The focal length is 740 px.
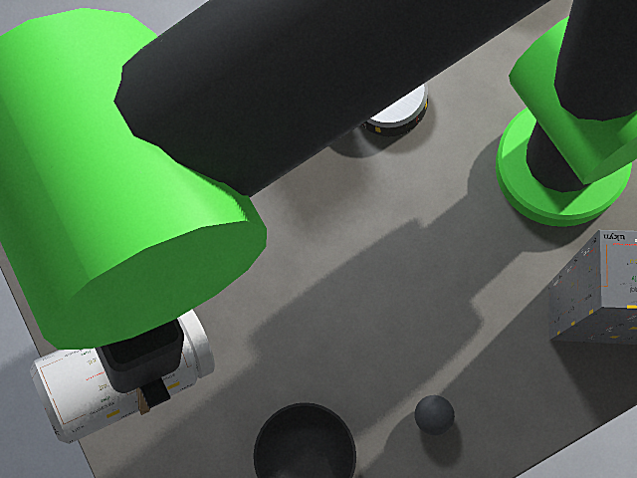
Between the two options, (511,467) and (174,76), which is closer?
(174,76)

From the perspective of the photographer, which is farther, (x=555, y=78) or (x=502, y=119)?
(x=502, y=119)

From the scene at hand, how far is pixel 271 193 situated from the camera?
842 millimetres

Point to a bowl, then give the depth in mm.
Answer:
(305, 444), 767 mm

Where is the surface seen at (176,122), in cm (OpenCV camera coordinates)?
(-5.5, -4.5, 28.9)

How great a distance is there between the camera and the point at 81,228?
276mm

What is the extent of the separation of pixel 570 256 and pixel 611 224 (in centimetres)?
5.5

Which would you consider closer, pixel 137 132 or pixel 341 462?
pixel 137 132

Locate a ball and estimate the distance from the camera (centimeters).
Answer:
(434,415), 72.2 centimeters

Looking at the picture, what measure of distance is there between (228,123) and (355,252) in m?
0.533

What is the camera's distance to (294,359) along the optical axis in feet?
2.603

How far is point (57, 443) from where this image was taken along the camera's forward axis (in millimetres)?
1562

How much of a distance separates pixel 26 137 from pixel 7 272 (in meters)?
0.630

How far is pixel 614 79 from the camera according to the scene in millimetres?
505

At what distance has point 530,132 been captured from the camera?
78.2cm

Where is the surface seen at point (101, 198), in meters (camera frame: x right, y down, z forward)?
(-0.082, -0.015, 0.278)

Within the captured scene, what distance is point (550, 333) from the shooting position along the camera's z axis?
75.4cm

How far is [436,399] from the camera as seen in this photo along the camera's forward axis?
0.732 m

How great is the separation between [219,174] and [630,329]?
47.6cm
